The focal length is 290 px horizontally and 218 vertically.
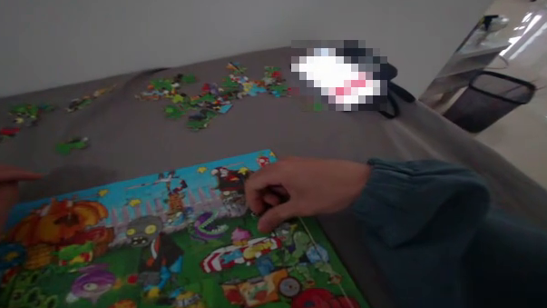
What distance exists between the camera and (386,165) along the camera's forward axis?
0.253 metres

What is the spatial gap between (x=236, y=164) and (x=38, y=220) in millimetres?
213

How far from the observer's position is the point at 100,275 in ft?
0.857

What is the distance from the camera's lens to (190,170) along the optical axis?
0.342 meters

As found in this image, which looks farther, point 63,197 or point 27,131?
point 27,131

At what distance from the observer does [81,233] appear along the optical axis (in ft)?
0.935

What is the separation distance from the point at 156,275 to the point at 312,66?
1.365 feet

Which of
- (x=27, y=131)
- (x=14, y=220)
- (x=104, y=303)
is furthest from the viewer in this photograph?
(x=27, y=131)

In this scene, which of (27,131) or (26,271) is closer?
(26,271)

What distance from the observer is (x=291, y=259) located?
0.281 metres

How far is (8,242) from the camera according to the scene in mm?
275

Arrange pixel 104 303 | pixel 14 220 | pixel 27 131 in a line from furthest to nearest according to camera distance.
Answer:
pixel 27 131 → pixel 14 220 → pixel 104 303

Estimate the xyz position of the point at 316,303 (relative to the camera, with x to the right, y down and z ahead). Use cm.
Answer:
(3.4, 16.2, 25.8)

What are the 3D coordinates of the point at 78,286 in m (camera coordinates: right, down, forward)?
(-0.166, 0.148, 0.255)

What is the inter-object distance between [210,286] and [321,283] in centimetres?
9.5

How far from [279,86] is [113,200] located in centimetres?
31.0

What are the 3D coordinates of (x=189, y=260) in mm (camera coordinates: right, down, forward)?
(-77, 128, 276)

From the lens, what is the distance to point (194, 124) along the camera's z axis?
0.389 meters

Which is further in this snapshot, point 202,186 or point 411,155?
point 411,155

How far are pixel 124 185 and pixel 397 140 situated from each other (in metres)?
0.348

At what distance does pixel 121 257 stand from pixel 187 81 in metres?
0.333

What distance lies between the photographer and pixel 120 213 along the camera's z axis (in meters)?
0.302

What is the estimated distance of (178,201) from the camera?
1.031 feet
